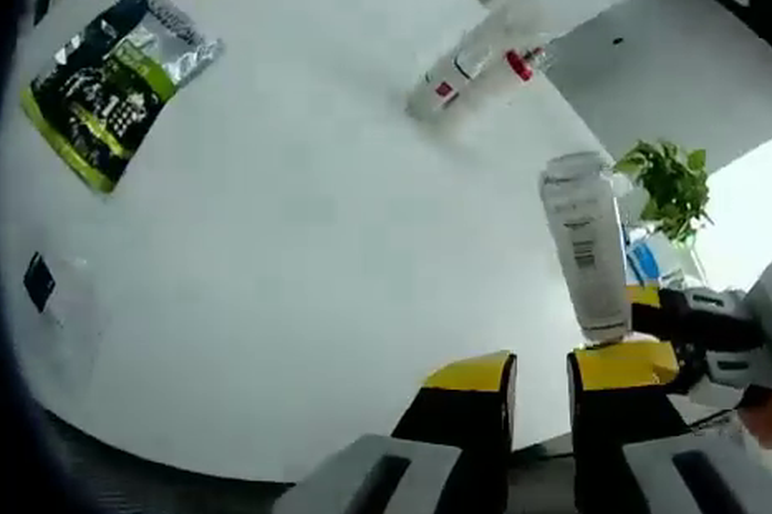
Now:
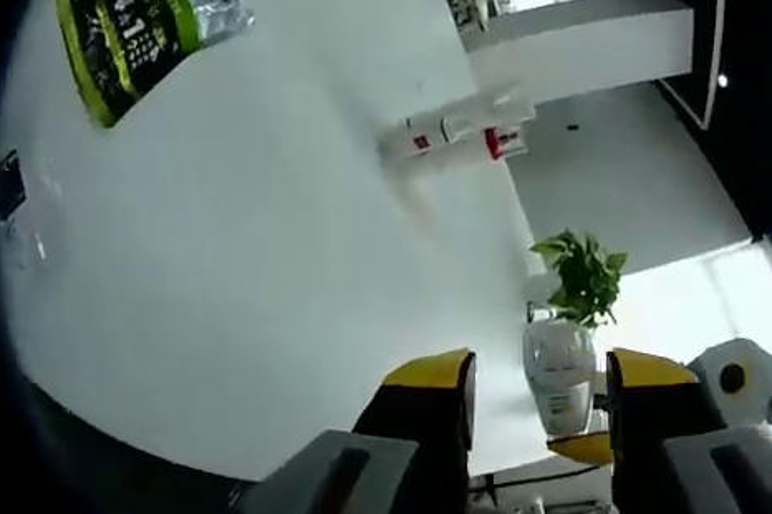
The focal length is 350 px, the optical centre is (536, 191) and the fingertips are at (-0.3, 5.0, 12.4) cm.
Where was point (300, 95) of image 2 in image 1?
[299, 88]
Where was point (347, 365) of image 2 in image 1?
[422, 329]
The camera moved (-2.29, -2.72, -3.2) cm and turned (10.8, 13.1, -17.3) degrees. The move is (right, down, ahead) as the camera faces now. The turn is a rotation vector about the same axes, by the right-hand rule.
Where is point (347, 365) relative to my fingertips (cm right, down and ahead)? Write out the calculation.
In image 1: (422, 329)
Lens distortion: too large to triangulate
Depth ≈ 21.9 cm
Right of the camera ≈ -14.7 cm
Down from the camera ≈ 13.5 cm
From the fingertips = (right, down, depth) - fingertips = (-14.7, 13.5, 21.9) - (-0.3, 5.0, 12.4) = (-14.4, 8.5, 9.5) cm
Between the fingers? no
